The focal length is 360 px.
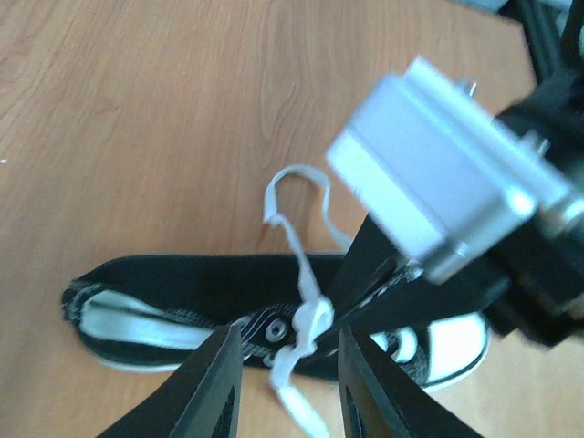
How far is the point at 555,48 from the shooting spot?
476 millimetres

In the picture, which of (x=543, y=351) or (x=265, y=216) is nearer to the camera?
(x=265, y=216)

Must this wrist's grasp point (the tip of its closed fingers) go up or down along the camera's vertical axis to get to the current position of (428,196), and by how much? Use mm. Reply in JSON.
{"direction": "up", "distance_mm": 39}

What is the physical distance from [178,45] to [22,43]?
113mm

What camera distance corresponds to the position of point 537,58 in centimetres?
45.8

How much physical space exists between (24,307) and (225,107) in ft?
0.647

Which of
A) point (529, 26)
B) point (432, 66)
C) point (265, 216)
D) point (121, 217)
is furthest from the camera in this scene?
point (529, 26)

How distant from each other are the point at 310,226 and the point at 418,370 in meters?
0.120

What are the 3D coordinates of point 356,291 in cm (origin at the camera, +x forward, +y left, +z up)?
(14.0, -2.7, -2.8)

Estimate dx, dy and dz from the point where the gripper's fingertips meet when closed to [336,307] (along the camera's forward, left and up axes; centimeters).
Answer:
(5.1, -1.9, -0.1)

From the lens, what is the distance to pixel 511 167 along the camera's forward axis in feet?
0.213

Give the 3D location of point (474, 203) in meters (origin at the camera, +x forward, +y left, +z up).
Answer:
(0.067, -0.035, 0.003)

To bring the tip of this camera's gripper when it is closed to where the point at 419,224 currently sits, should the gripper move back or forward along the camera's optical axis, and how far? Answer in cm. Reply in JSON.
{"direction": "back", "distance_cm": 2.0}

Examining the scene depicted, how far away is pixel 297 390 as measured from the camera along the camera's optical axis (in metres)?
0.222

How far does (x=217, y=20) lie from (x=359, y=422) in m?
0.351

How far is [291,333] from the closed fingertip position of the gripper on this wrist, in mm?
83

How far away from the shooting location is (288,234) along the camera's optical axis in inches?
10.02

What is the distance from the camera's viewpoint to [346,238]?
0.904ft

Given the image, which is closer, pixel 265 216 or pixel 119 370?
pixel 119 370

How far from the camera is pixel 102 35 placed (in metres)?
0.288

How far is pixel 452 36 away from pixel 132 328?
462 millimetres

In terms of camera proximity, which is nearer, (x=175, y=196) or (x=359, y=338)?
(x=359, y=338)

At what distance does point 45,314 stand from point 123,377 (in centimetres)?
5.8

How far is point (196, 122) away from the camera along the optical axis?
0.280 metres

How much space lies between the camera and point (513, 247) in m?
0.111

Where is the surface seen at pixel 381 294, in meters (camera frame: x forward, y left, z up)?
(0.134, -0.035, -0.028)

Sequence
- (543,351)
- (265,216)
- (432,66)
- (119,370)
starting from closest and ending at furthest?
(119,370) < (265,216) < (543,351) < (432,66)
